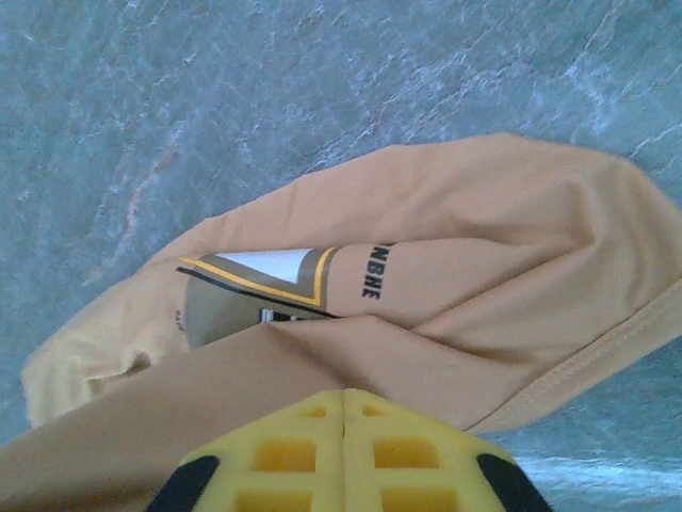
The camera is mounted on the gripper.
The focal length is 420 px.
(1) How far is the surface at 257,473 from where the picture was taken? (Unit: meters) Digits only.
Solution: 0.060
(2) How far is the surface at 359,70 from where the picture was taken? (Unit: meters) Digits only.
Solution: 0.201
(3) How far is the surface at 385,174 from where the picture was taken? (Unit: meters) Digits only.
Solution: 0.197
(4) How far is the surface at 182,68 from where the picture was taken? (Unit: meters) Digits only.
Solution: 0.262
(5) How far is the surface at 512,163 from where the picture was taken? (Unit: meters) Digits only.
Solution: 0.165
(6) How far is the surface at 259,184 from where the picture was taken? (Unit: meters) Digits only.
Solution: 0.243
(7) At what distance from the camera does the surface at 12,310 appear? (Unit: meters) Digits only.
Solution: 0.443
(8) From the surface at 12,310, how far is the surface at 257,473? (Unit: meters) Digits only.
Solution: 0.517
